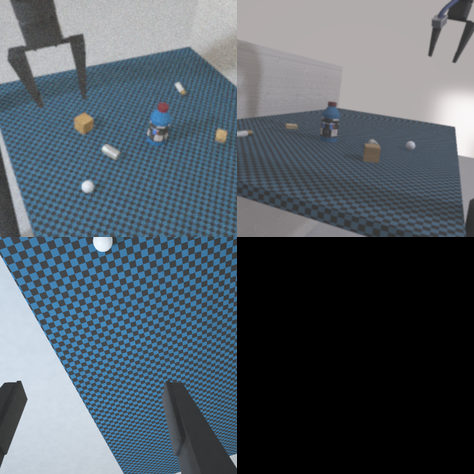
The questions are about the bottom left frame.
**the ball less than 40 cm from the end effector fingertips
A. Yes
B. No**
A

